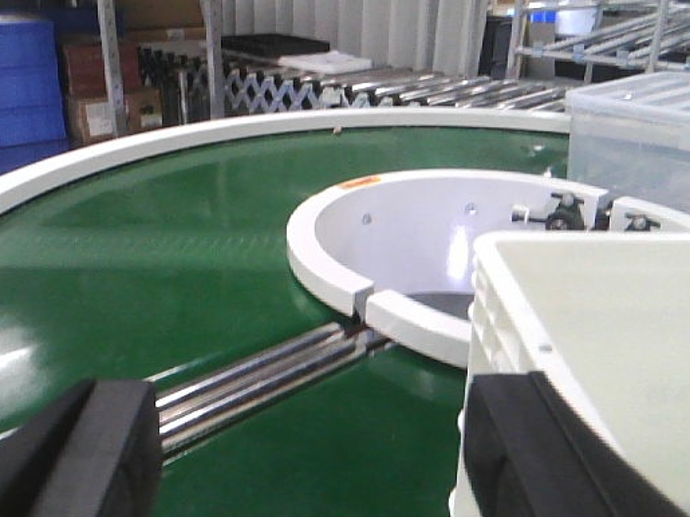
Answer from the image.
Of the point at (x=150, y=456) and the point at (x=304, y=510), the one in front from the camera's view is the point at (x=150, y=456).
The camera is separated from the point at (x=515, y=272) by 45 centimeters.
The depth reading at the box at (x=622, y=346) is 47 centimeters.
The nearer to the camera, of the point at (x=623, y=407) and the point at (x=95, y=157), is the point at (x=623, y=407).
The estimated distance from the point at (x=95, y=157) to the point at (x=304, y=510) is 97 centimeters.
